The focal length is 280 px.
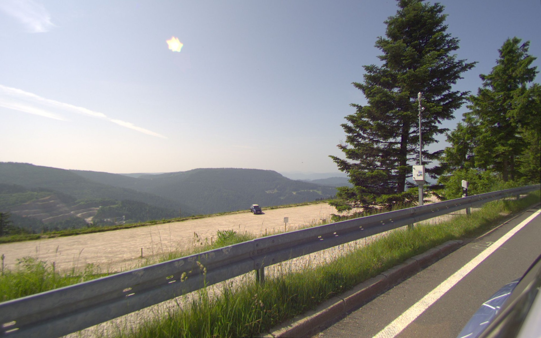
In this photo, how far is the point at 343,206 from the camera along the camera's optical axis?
1458 centimetres

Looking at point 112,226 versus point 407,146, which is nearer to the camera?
point 407,146

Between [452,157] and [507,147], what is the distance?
7.91 meters

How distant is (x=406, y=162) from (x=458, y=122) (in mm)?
11885

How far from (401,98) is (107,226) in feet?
143

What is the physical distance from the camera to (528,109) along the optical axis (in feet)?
81.5

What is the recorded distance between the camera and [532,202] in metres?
12.5

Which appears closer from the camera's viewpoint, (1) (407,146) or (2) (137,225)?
(1) (407,146)

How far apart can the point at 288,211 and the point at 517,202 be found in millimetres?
45615

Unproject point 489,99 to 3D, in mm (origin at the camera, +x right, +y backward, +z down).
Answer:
(22512, -28327, -6511)

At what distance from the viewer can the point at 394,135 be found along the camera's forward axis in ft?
51.8

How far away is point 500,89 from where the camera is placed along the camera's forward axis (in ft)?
94.1

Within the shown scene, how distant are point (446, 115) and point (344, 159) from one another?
5.54 meters

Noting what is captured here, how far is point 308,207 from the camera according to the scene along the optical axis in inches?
2356

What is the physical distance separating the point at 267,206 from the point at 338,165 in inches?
1741

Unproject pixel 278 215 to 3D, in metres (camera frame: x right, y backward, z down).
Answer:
(2.10, -51.87, 8.84)

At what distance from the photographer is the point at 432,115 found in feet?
45.5

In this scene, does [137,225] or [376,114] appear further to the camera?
[137,225]

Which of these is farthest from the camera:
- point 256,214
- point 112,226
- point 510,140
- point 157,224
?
point 256,214

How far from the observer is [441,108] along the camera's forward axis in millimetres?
15366

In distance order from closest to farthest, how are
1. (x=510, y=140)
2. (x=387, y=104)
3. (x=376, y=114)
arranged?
(x=387, y=104) < (x=376, y=114) < (x=510, y=140)

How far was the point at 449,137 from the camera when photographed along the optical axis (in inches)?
887

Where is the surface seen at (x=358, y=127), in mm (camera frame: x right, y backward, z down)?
(5633, -17186, -2270)
